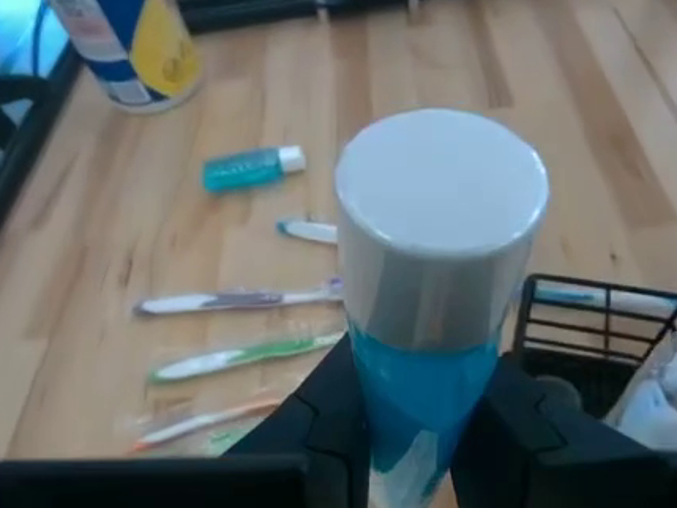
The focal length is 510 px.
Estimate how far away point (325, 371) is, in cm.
8.3
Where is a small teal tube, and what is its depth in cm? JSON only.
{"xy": [250, 168], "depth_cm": 44.8}
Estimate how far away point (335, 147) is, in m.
0.474
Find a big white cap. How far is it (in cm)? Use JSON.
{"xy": [439, 202], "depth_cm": 4.8}
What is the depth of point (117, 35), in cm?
47.4
